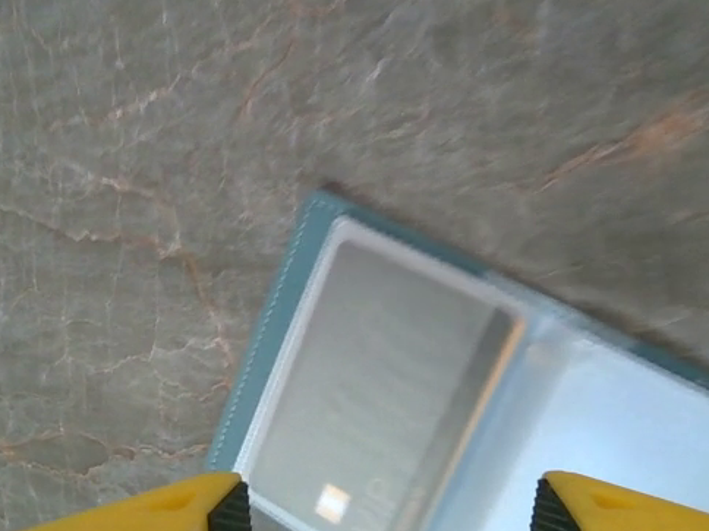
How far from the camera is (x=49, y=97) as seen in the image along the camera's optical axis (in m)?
0.225

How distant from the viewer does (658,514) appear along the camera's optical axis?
70mm

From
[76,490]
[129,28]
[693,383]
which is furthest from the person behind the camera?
[76,490]

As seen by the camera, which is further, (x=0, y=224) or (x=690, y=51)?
(x=0, y=224)

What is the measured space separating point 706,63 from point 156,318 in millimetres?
186

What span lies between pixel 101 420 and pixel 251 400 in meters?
0.074

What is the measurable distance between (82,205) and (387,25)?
0.131 meters

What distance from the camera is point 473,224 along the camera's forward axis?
0.160 m

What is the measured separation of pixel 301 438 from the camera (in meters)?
0.174

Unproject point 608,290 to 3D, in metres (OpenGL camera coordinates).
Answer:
(0.067, -0.007, -0.146)

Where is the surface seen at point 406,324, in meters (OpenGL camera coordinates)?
(0.015, -0.017, -0.161)

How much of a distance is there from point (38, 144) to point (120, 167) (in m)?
0.043

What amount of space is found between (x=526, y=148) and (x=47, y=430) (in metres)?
0.211

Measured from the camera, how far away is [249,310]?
192 mm

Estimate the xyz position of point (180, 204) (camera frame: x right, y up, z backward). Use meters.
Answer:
(-0.060, 0.021, -0.201)

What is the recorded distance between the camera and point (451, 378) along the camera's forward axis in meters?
0.155

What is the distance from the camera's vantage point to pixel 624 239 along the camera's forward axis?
14.4cm

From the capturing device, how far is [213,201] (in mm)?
196

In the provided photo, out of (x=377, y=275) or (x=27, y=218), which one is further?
(x=27, y=218)

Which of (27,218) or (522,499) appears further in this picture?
(27,218)

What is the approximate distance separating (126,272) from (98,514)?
14.9 centimetres

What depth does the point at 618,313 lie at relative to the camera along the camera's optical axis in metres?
0.145

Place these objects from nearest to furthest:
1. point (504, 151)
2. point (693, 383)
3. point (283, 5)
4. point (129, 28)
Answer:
point (693, 383), point (504, 151), point (283, 5), point (129, 28)
